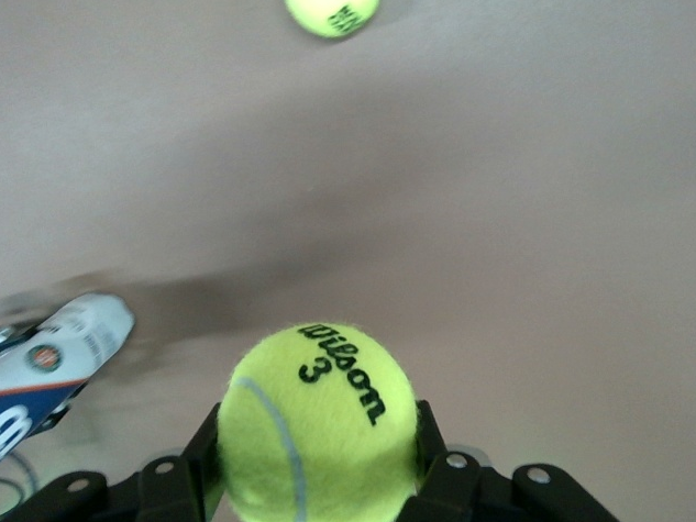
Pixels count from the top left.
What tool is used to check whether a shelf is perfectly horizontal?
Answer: A spirit level
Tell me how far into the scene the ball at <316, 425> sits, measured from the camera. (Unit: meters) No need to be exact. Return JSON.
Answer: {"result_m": 0.12}
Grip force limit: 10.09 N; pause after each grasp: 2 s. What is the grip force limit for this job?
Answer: The grip force limit is 10.09 N.
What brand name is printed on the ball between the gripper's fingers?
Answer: The word Wilson is printed on it in black.
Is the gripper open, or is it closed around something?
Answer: The gripper is closed around a tennis ball.
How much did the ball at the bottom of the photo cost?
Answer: I can't tell what it cost from a photo.
